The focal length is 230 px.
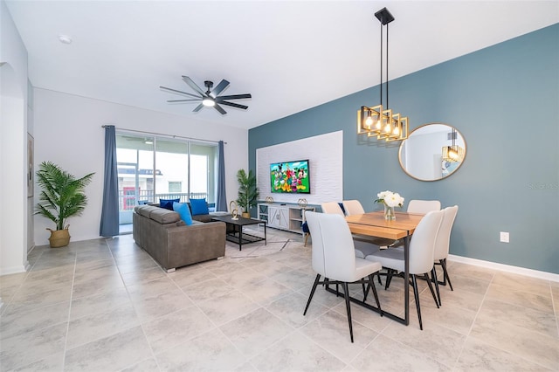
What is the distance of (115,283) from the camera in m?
2.66

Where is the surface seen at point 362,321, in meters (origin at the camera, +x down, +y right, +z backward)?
(1.15, 0.70, -1.93)

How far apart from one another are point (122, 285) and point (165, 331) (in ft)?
3.97

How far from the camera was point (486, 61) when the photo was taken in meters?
3.07

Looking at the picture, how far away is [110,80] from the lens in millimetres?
3990

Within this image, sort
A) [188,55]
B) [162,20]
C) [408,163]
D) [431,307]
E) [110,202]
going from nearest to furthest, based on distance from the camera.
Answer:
1. [431,307]
2. [162,20]
3. [188,55]
4. [408,163]
5. [110,202]

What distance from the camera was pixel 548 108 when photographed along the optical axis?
2695 millimetres

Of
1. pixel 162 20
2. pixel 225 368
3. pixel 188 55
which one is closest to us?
pixel 225 368

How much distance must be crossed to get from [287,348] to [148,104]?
5477 millimetres

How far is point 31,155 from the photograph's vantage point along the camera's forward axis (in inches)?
155

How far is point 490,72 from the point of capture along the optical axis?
3053mm

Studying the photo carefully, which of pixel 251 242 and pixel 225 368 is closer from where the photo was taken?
pixel 225 368

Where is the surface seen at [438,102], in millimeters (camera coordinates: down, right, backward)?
(-1267, 2408, -3484)

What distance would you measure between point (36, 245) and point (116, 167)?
192 cm

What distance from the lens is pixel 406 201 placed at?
3814mm

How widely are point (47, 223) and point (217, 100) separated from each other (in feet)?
13.1

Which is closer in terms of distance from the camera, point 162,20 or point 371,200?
point 162,20

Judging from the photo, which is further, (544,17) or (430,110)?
(430,110)

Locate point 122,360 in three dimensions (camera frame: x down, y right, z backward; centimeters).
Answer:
(114, -103, -150)

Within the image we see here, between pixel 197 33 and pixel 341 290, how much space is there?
11.1 feet

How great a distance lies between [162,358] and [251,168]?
19.4ft

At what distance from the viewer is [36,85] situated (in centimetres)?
416

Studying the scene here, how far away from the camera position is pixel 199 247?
322 cm
